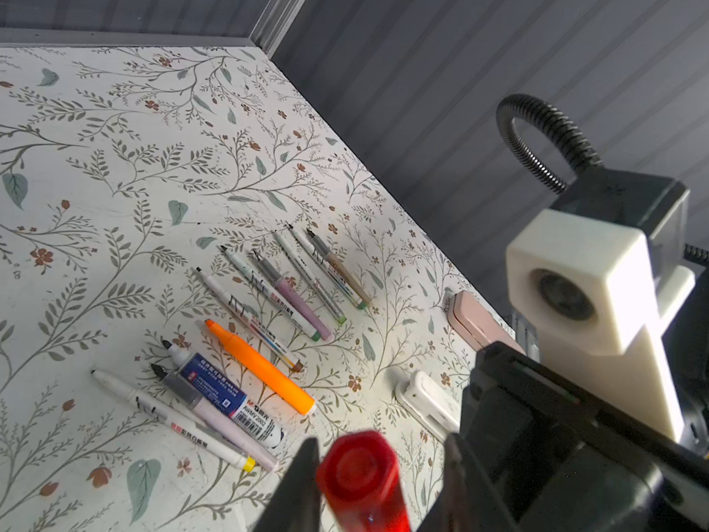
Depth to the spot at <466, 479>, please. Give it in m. 0.078
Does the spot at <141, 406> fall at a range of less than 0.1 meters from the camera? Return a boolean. false
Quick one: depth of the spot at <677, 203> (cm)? 9.3
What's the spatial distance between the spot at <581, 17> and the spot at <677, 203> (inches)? 24.2
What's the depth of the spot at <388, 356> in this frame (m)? 0.482
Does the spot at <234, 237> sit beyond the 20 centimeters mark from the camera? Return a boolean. true
